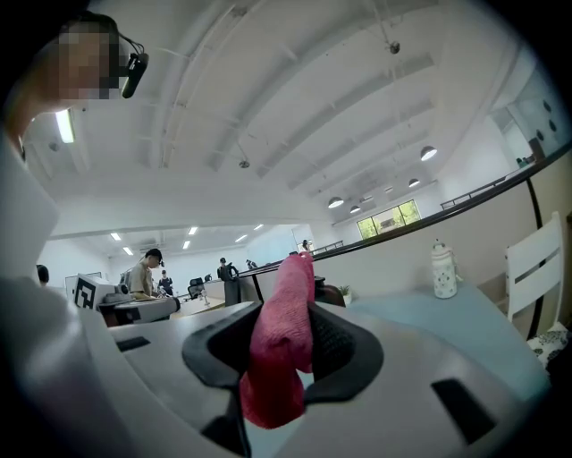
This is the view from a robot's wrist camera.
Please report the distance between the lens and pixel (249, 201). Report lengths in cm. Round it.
349
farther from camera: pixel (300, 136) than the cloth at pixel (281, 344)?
yes
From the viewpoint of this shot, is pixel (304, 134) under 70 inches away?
no
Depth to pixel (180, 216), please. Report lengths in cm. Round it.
220
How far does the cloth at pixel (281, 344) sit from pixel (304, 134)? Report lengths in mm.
3664
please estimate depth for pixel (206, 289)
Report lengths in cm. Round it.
209
